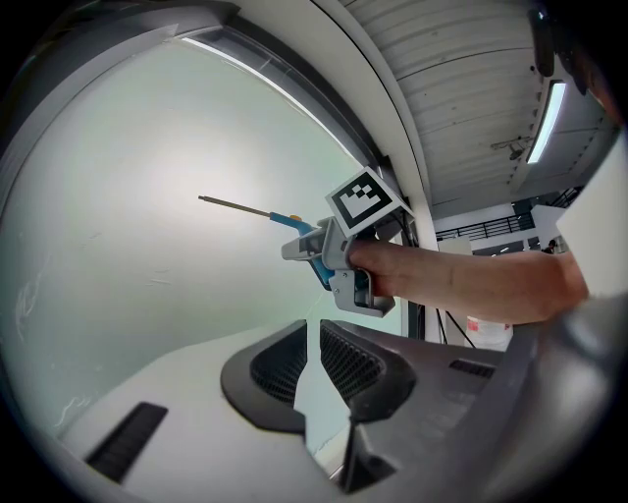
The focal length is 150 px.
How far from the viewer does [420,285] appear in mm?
135

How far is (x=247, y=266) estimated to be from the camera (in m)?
0.243

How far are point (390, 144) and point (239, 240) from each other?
1.586 m

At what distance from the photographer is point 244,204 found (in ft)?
0.840

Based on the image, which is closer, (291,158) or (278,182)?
(278,182)

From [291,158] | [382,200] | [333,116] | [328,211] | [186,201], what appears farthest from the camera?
[333,116]

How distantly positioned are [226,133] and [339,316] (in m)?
0.535

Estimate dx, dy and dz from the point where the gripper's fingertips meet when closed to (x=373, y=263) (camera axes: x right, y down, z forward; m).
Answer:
(0.060, -0.038, 0.048)

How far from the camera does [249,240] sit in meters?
0.254

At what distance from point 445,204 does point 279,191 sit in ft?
12.303

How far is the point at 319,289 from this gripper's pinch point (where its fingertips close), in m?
0.257

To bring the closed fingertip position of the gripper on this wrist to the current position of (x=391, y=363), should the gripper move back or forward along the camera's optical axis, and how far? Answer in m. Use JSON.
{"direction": "back", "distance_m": 0.060}

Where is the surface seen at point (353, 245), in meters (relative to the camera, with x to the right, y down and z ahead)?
(0.048, -0.006, 0.165)

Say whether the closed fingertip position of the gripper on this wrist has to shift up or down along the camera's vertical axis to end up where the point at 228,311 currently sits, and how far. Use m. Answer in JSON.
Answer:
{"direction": "down", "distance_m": 0.043}

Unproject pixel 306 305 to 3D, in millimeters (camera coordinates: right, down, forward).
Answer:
(-12, 125, 323)

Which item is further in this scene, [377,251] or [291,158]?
[291,158]

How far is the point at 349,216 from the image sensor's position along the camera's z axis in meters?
0.153

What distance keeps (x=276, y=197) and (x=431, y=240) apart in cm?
214.8

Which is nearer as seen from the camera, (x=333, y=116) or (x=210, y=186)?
(x=210, y=186)

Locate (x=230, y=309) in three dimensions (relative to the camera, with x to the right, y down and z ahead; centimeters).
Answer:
(-12.9, 9.4, 20.7)

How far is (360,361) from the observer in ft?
0.211

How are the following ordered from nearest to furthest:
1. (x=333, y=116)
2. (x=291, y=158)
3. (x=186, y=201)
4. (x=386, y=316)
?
(x=186, y=201) < (x=291, y=158) < (x=386, y=316) < (x=333, y=116)

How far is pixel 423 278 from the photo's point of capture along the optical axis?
0.435ft

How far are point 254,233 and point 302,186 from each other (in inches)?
8.04

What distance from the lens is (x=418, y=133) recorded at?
3.874 feet

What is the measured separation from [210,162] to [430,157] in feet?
7.949

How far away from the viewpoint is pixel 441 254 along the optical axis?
5.27 inches
